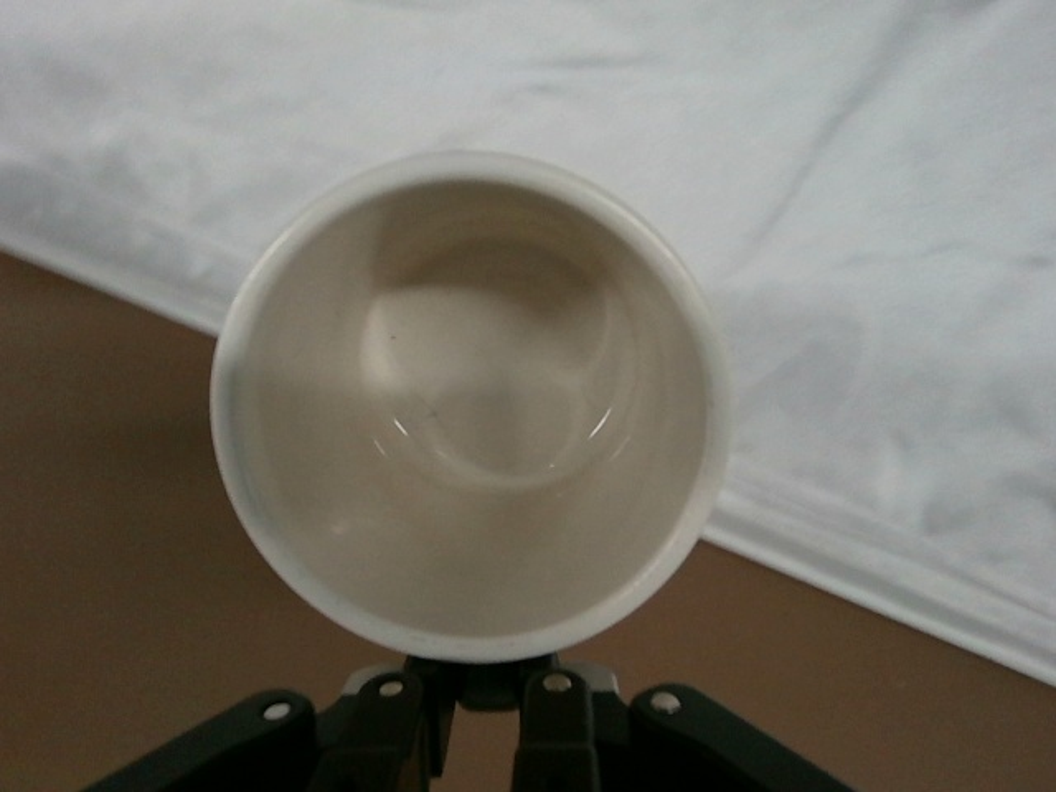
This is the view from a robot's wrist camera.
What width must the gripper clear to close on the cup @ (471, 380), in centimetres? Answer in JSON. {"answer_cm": 10.2}
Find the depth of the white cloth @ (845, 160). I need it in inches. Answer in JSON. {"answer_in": 12.5}
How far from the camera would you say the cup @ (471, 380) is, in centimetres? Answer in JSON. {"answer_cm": 20.6}
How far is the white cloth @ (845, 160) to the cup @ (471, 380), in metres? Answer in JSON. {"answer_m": 0.237}
